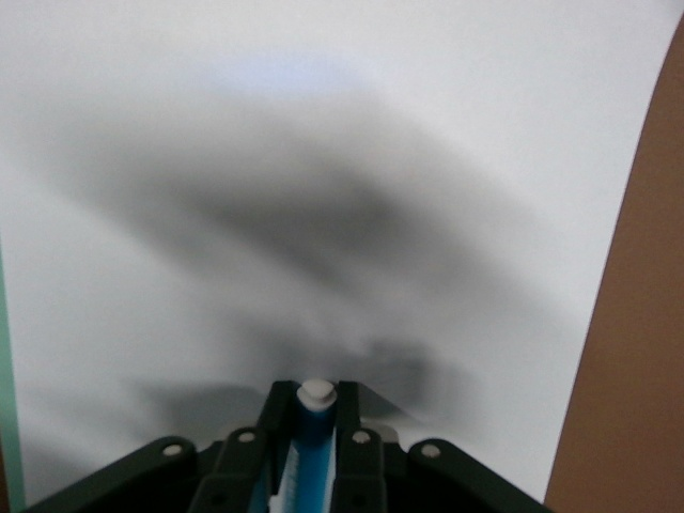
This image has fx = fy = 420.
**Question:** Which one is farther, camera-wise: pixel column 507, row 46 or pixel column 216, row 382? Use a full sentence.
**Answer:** Ranking pixel column 507, row 46 and pixel column 216, row 382 by depth, the farther comes out as pixel column 216, row 382.

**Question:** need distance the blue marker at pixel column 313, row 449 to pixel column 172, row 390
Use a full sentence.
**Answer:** The actual distance between the blue marker at pixel column 313, row 449 and pixel column 172, row 390 is close to 2.3 inches.

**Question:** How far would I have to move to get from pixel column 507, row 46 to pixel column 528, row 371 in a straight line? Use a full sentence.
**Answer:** The distance from pixel column 507, row 46 to pixel column 528, row 371 is 4.5 inches.

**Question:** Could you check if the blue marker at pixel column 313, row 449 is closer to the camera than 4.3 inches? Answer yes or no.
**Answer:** no

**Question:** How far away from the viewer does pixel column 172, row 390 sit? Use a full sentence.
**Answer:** Pixel column 172, row 390 has a depth from the camera of 6.1 inches.

